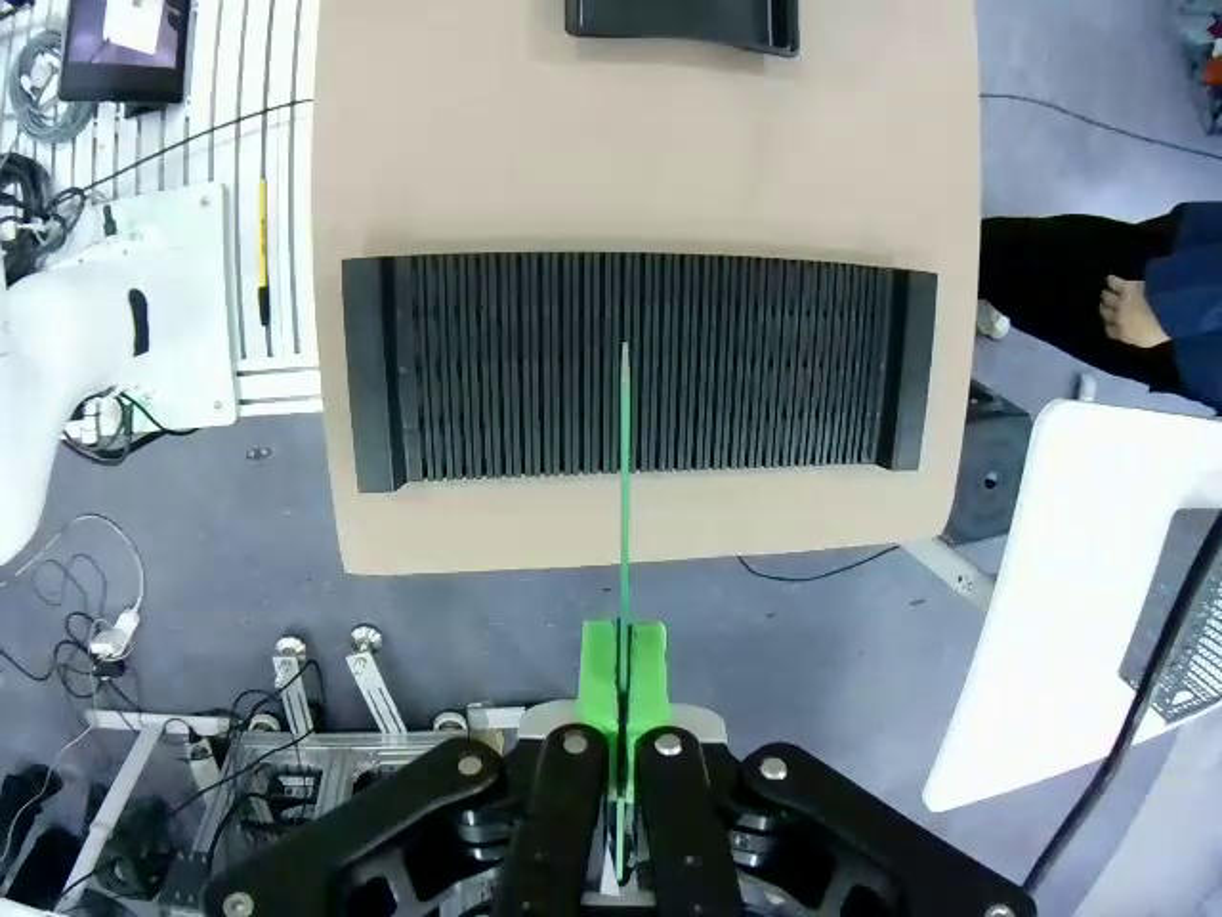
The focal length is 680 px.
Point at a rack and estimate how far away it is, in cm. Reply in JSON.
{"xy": [480, 365], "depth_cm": 51.8}
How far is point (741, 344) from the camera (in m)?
0.547
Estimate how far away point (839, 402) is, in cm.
57.6
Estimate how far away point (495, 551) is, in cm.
58.7
